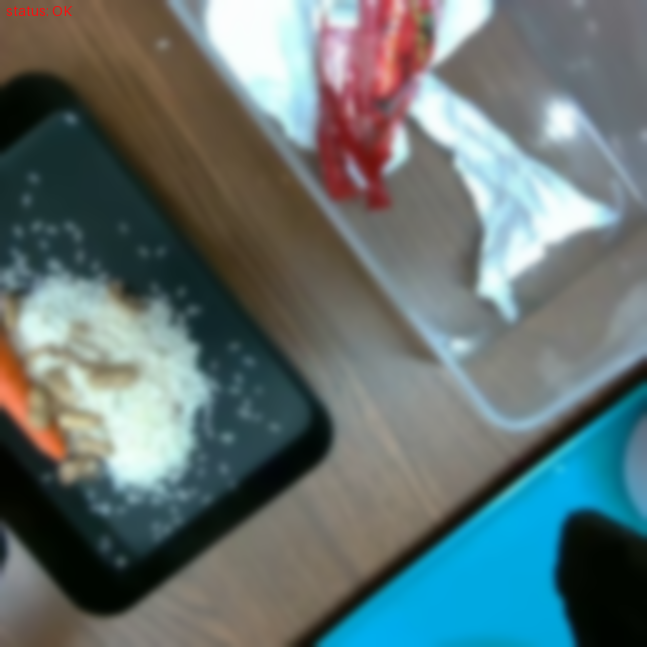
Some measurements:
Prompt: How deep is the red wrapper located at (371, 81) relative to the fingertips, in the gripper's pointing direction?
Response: 274 millimetres.

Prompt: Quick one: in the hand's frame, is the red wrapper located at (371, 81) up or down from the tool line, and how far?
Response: Up by 52 millimetres.

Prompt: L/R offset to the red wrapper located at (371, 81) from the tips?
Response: Right by 48 millimetres.

